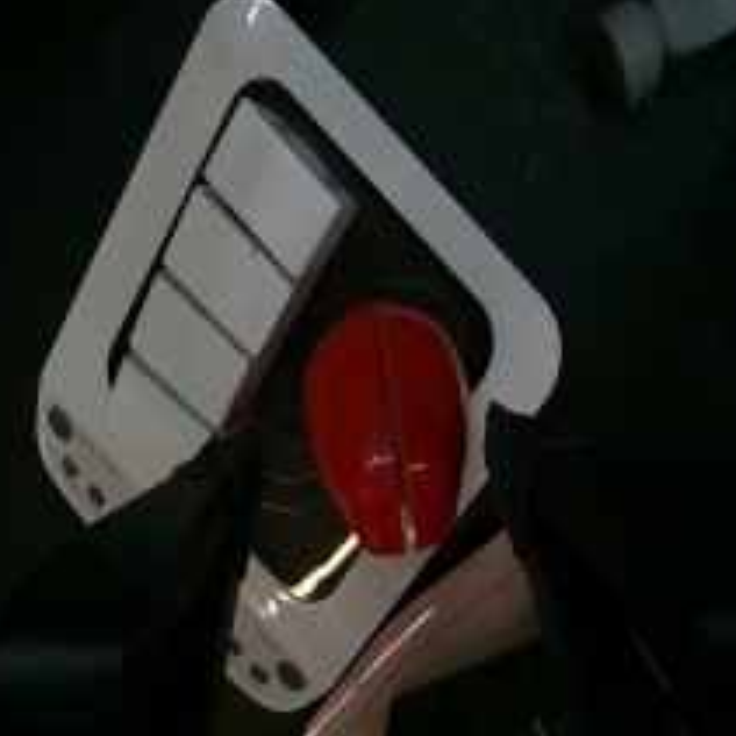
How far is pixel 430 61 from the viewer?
0.21 meters

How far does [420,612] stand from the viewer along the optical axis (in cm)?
23.3

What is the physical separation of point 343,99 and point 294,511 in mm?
131

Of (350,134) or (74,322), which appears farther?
(74,322)

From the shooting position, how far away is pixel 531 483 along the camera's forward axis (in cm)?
11.9

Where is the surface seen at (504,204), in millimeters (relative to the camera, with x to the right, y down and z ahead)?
(52, -47, 212)

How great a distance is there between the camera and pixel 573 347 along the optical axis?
0.22 m

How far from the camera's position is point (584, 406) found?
21.9 cm

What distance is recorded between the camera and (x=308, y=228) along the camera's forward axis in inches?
7.68

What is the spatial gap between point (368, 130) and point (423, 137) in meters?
0.02

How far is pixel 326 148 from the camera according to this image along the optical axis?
0.704ft

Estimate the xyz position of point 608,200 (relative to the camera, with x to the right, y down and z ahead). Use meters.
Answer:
(0.089, -0.047, 0.206)

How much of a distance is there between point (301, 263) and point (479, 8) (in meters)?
0.10

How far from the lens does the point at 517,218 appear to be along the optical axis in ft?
0.69

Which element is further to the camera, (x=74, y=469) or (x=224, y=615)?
(x=74, y=469)

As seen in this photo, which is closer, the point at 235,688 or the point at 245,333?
the point at 245,333

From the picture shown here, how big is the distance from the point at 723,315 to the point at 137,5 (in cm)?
24.9
